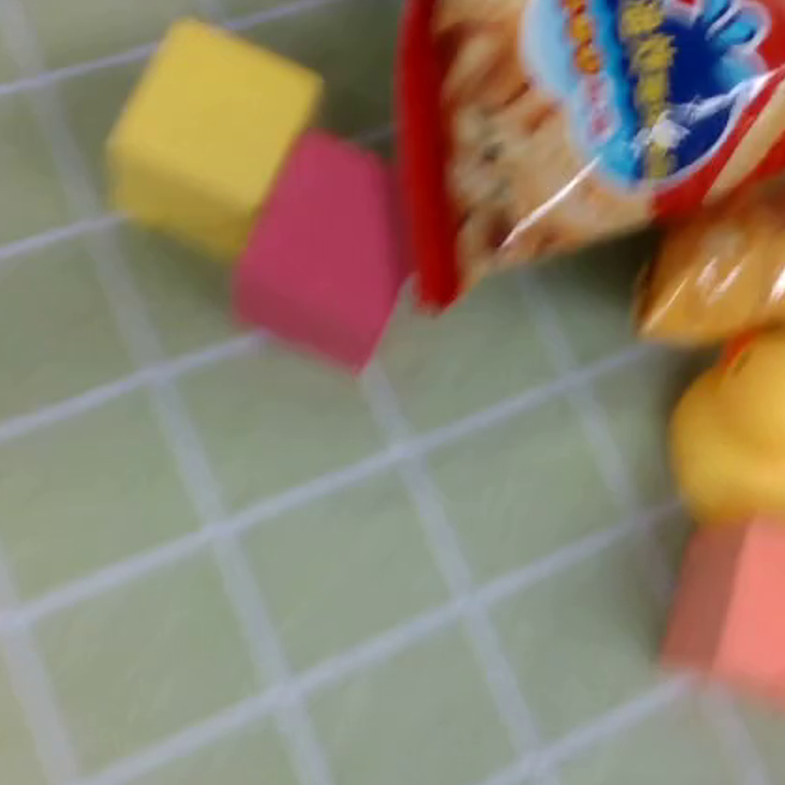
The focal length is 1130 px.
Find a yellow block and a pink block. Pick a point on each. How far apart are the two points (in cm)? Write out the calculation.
Yellow block: at (210, 132), depth: about 25.7 cm
Pink block: at (323, 250), depth: about 25.6 cm
Difference in the image plane: about 3.7 cm
Depth difference = 25.7 - 25.6 = 0.1 cm
Straight-line distance = sqrt(difference in the image plane^2 + depth difference^2) = sqrt(3.7^2 + 0.1^2) = 3.7 cm
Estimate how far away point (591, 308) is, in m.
0.30
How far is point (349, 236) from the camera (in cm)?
25.8
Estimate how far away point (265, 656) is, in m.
0.26
